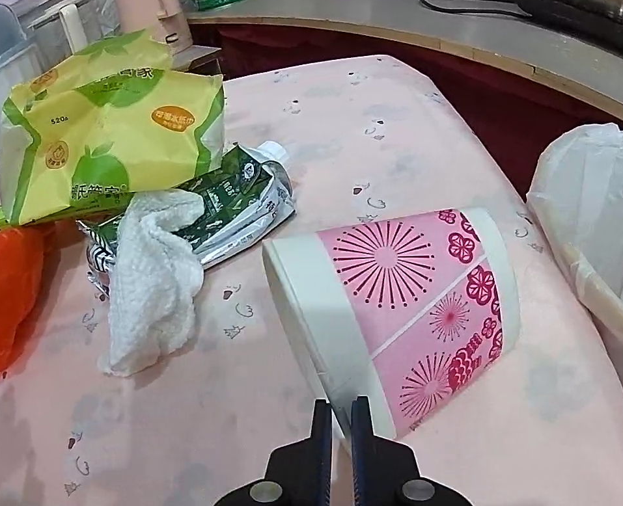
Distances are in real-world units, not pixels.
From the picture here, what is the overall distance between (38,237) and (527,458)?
309mm

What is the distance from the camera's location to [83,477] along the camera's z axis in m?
0.149

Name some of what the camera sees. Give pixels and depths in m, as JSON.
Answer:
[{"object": "paper cup", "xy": [393, 313], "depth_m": 0.124}]

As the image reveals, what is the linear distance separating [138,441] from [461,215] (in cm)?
17.0

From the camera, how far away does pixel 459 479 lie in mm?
125

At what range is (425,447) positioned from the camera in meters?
0.137

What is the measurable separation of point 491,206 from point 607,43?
1.456ft

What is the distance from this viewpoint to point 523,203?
0.731ft

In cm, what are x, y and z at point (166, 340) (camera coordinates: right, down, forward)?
(-7.2, 4.1, 18.6)

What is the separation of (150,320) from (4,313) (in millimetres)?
114

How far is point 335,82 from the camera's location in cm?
39.0

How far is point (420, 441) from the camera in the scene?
0.457 ft

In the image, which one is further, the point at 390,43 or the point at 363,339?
the point at 390,43

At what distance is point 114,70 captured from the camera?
0.227m

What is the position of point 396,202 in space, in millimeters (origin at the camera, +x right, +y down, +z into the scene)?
(51, -31, 241)

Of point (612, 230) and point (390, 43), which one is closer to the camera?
point (612, 230)

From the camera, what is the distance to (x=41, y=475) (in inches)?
5.89

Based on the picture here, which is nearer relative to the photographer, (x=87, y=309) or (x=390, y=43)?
(x=87, y=309)
